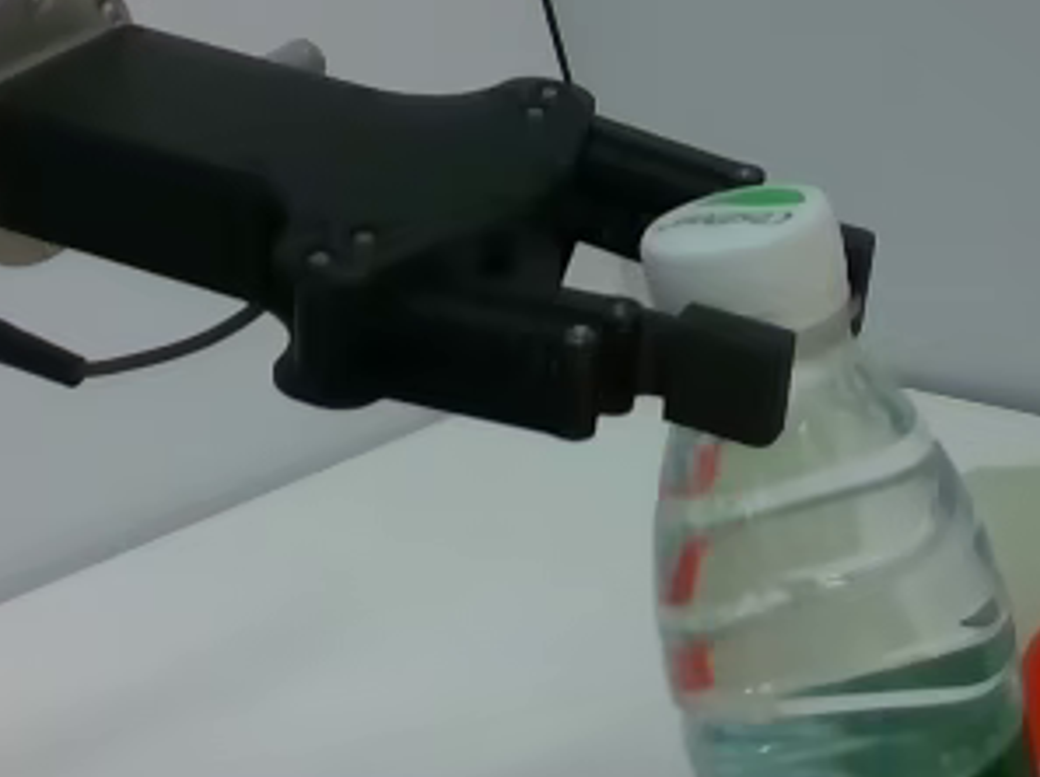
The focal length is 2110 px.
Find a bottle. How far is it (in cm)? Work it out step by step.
Location: (835, 607)
Edges: (691, 745), (1016, 659)
Size in pixels = √((1016 - 691)² + (745 - 659)²) = 336 px
True size ≈ 6.0 cm
Depth = focal length · true size / size in pixels = 2110 · 6.0 / 336 = 37.7 cm
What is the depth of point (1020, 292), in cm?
79.2
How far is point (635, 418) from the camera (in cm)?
91.4
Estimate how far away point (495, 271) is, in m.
0.35
